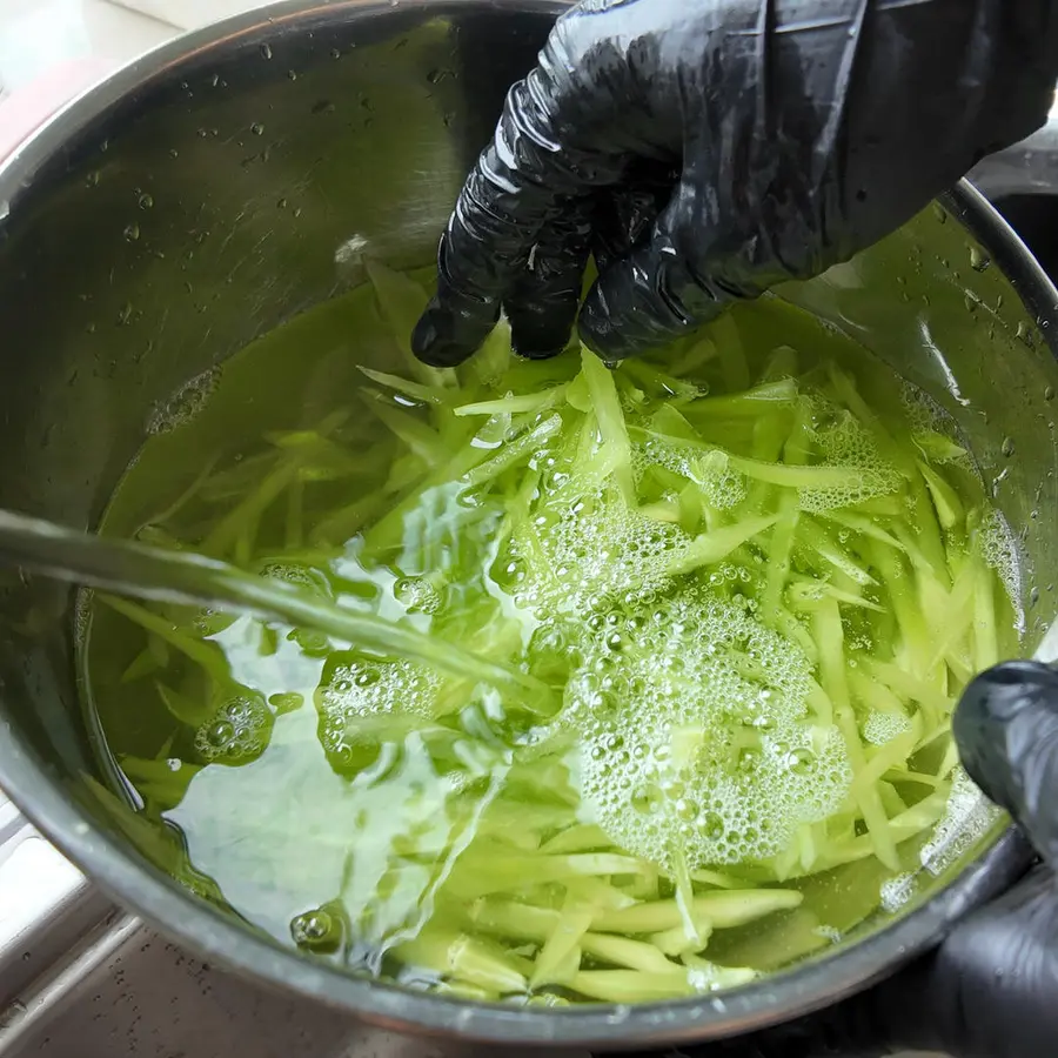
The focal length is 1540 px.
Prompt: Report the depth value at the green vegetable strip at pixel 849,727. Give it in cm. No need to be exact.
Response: About 36 centimetres.

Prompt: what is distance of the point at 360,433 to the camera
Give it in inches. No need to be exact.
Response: The depth is 17 inches.

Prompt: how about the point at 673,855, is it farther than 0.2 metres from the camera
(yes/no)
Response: yes

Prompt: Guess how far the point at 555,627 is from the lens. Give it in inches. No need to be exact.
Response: The camera is 15 inches from the point at 555,627.

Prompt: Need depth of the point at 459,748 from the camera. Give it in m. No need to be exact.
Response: The depth is 0.37 metres.

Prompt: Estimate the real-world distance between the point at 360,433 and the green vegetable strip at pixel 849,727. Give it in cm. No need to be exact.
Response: Best guess: 16 centimetres.

